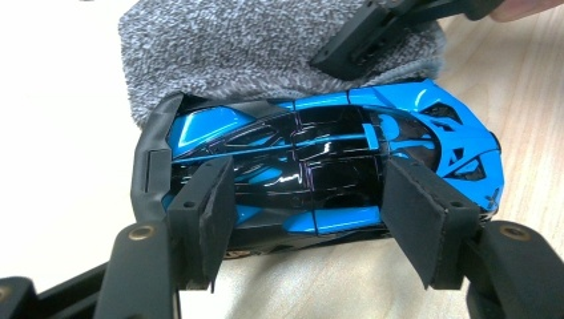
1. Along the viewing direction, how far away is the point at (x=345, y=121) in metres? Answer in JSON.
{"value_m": 0.12}
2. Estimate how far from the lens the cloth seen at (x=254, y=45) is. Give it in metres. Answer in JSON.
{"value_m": 0.13}
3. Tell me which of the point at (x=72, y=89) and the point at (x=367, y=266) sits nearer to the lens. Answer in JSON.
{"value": "point at (x=367, y=266)"}
